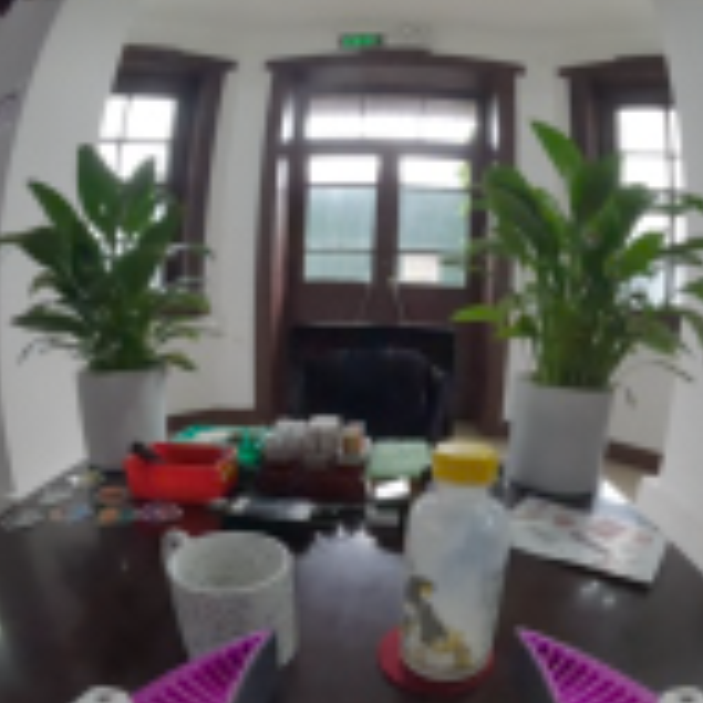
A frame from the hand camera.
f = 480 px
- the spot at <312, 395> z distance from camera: 117cm
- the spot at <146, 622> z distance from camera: 33cm
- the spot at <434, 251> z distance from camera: 355cm
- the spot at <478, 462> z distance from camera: 27cm
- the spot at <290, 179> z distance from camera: 349cm
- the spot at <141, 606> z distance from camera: 36cm
